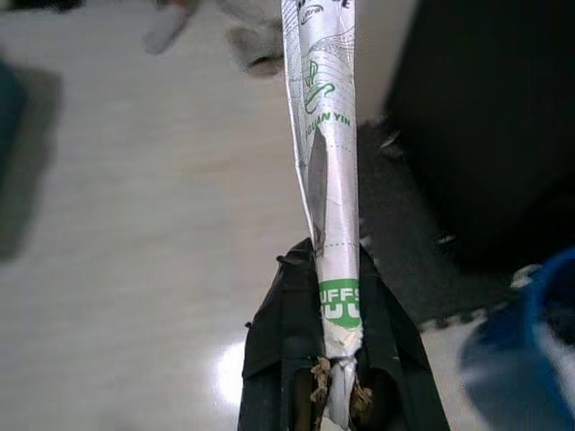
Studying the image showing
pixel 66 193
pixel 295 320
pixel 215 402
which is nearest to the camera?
pixel 295 320

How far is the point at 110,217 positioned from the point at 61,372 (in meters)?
0.360

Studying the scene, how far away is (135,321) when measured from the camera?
2.648 ft

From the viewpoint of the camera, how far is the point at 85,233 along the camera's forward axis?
0.891 meters

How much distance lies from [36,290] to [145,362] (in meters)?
0.312

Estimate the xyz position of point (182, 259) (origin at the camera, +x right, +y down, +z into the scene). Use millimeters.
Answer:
(-251, 116, 865)

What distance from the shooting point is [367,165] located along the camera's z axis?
93.7 centimetres

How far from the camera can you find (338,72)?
10.0cm

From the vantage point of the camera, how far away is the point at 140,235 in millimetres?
890

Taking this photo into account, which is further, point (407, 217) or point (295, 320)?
point (407, 217)

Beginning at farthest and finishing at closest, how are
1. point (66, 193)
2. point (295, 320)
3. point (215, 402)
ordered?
point (66, 193), point (215, 402), point (295, 320)

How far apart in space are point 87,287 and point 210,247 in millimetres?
294

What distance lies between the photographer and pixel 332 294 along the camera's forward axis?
0.072m

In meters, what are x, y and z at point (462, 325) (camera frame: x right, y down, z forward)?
(0.377, 0.249, 0.783)

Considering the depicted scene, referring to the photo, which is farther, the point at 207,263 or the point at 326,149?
the point at 207,263

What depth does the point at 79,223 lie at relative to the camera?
0.904m

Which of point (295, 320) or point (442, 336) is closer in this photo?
point (295, 320)

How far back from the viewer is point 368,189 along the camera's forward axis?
2.968 feet

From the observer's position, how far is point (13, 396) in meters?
0.775

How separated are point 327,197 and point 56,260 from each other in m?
0.970

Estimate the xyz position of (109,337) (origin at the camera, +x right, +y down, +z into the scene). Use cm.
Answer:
(-39.6, 28.0, 79.7)

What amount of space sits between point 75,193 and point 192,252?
0.368 metres

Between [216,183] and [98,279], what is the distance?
0.365 meters
